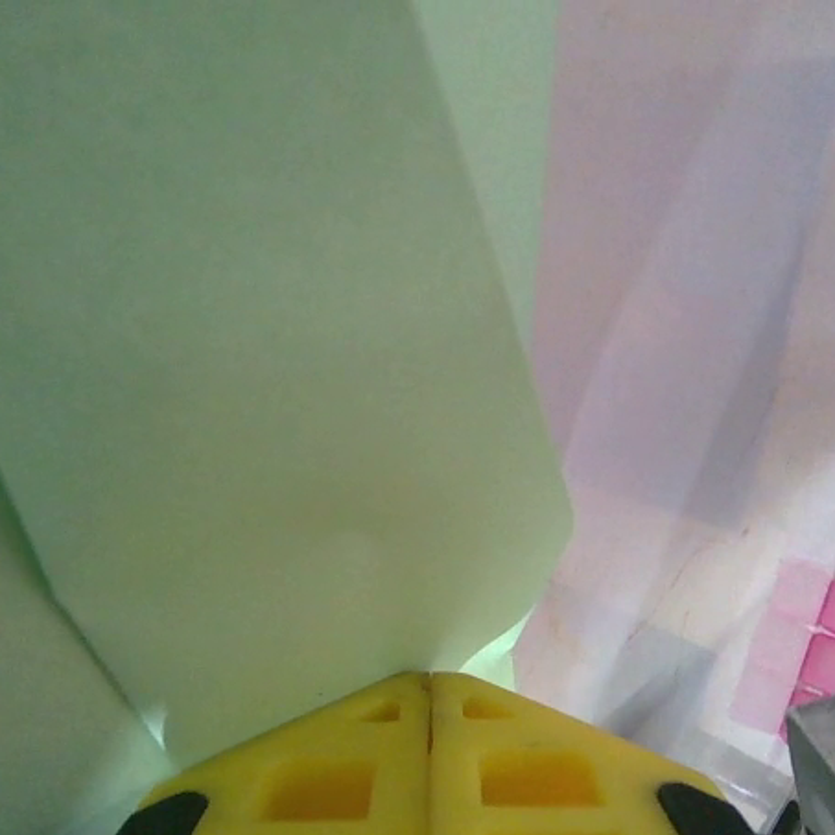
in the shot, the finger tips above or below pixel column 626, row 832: above
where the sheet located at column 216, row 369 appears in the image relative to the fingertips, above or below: above
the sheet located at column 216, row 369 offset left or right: 0.02 m to the left
